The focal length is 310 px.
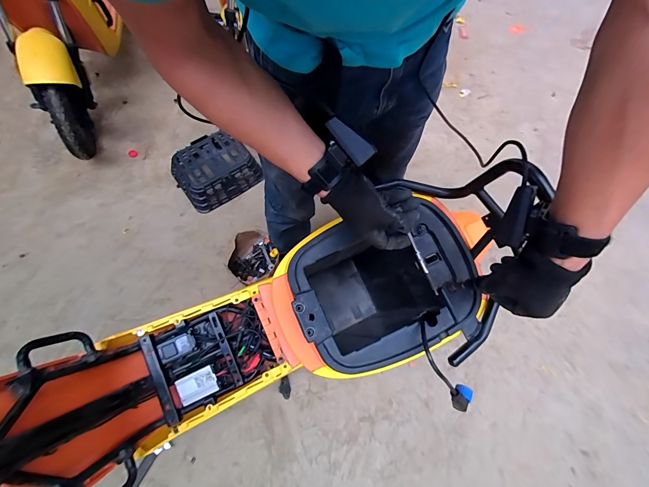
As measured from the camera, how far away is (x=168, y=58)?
26.3 cm

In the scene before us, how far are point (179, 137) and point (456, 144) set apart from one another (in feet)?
4.016

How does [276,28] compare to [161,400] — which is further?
[161,400]

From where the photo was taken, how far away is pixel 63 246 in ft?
3.823

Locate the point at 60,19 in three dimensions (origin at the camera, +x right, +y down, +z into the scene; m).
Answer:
(-0.859, -0.728, 0.994)

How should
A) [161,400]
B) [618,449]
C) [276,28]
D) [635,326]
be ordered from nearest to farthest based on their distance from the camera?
[276,28], [161,400], [618,449], [635,326]

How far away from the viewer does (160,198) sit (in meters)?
1.223

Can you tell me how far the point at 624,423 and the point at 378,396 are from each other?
795 mm

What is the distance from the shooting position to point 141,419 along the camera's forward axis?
0.753 meters

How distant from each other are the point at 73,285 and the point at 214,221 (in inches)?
21.04

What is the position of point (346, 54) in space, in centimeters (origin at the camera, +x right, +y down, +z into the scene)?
(2.7, -23.5, 37.8)

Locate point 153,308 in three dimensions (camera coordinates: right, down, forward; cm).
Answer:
(-60.0, 22.8, 107.4)

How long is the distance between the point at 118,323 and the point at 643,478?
175.2cm

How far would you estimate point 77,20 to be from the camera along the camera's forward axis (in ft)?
3.421

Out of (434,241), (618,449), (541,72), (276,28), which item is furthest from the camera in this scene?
(541,72)

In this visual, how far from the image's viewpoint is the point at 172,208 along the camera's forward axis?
121.2 cm

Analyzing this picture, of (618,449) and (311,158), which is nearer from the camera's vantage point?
(311,158)

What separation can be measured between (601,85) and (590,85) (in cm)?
1.4

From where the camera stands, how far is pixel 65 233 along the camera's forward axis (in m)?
1.190

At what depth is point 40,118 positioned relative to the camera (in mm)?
1377

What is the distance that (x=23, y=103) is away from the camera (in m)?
1.422

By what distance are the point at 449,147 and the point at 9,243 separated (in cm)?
180.8

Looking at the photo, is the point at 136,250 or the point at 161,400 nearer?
the point at 161,400
